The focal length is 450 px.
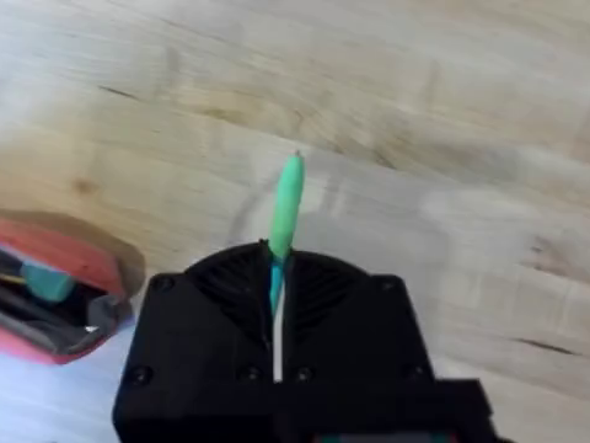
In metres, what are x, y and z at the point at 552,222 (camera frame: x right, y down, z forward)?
(0.208, 0.000, 0.374)

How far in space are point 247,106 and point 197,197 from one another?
0.281ft

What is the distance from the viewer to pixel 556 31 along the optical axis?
0.360 m

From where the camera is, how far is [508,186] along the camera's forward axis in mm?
372

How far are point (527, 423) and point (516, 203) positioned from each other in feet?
0.607

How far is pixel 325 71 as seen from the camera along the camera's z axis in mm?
362

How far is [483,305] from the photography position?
38.0 cm

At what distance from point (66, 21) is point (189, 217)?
188 mm

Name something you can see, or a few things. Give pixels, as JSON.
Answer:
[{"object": "pen", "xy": [285, 203]}]

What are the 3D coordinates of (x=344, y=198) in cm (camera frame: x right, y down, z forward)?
(4.1, -1.9, 37.2)

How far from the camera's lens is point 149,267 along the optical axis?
1.234 ft

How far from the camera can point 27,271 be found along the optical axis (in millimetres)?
340

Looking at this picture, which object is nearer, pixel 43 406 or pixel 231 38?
pixel 231 38

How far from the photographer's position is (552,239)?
0.375 m

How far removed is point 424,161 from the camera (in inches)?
14.54

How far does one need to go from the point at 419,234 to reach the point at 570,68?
0.175 metres
